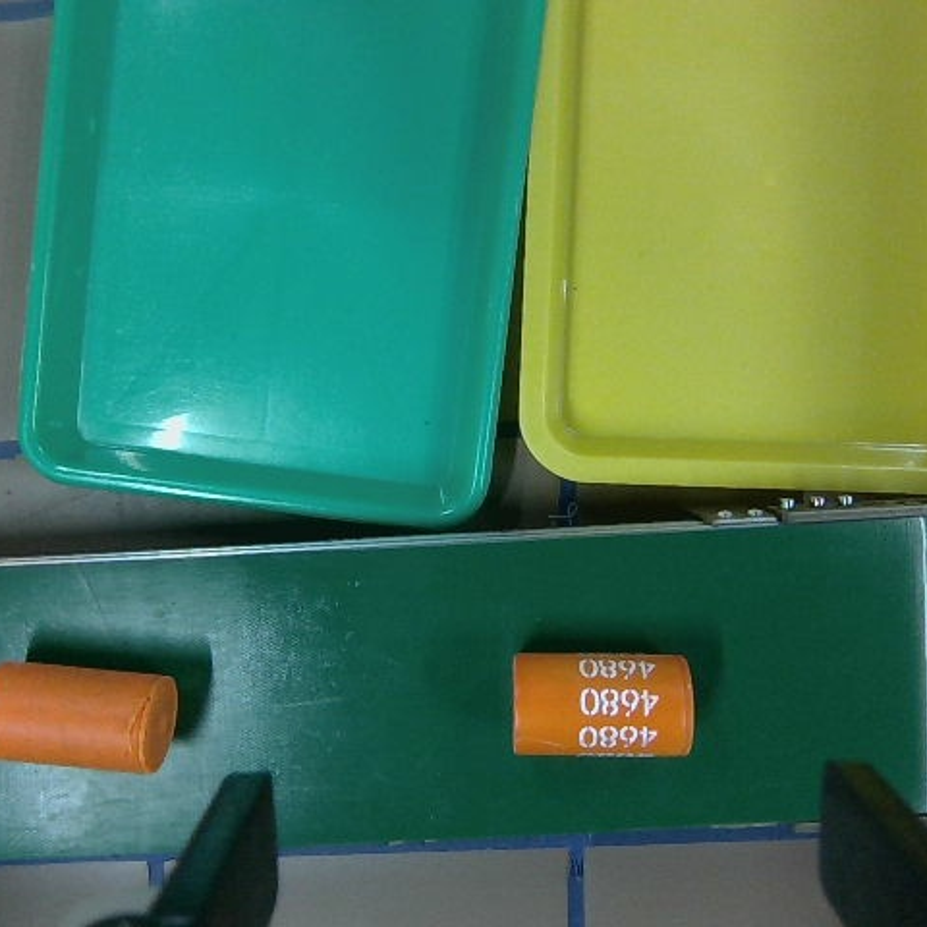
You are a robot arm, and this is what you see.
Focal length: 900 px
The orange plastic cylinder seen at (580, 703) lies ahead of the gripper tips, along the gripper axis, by 245 mm.
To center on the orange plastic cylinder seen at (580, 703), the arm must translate right.
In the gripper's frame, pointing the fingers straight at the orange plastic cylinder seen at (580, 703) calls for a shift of 36 mm right and 80 mm down.
